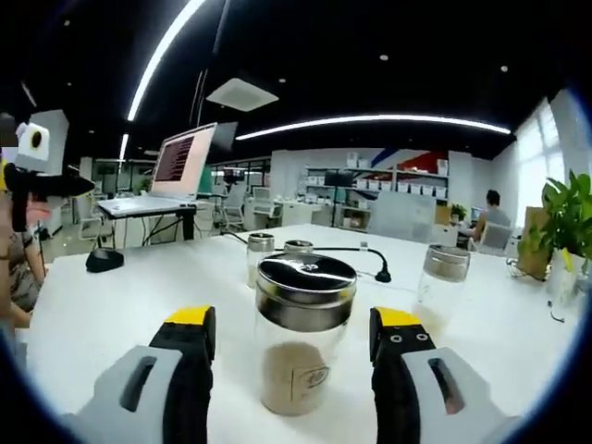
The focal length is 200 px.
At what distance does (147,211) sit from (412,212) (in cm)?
140.4

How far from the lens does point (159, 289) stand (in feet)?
0.828

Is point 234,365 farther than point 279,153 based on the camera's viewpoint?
No

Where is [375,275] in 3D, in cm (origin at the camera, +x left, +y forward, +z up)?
(-18.5, 40.7, -12.3)

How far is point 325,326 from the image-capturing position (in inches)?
3.38

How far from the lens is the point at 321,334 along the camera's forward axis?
0.291ft

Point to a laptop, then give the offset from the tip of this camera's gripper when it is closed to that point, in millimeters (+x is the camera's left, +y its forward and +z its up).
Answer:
[190,166], offset (328, 389, 221)

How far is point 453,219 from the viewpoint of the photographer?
7.013 feet

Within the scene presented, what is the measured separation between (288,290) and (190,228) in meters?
0.673

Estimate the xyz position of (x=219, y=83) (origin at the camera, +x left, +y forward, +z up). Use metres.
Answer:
(1.210, 2.417, 2.239)

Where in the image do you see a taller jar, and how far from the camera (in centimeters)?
[444, 277], 14.3 centimeters

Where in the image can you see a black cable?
[384,275]

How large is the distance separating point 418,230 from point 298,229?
0.806m

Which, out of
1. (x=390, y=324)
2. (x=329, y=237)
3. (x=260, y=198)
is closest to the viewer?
(x=390, y=324)

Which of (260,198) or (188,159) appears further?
(260,198)

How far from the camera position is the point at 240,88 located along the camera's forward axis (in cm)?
242.8

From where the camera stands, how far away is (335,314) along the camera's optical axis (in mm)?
87

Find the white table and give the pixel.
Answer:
(139, 305)

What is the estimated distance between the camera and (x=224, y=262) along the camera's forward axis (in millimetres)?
425

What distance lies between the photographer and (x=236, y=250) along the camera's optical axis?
1.724 feet

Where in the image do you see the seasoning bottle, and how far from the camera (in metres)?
(304, 344), 0.088 metres

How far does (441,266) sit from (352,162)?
18.118 feet
